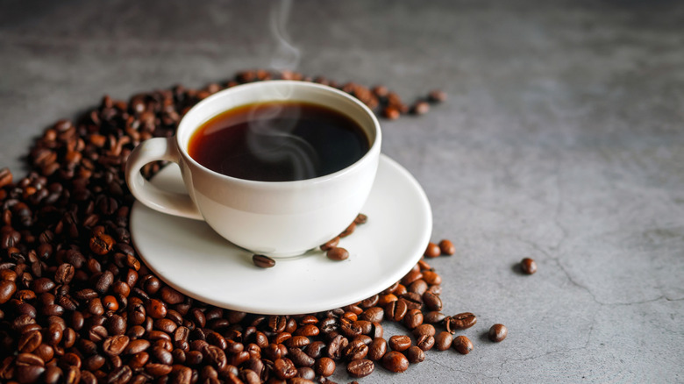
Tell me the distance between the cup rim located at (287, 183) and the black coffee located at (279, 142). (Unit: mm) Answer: approx. 57 mm
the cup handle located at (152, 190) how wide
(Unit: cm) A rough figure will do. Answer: approx. 3 cm
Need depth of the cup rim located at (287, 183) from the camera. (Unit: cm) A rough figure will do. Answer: approx. 34 cm
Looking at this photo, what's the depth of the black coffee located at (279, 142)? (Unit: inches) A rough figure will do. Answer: approx. 15 in
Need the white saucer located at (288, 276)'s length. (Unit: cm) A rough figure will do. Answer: approx. 13 cm
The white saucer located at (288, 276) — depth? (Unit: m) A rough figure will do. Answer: approx. 0.36 m
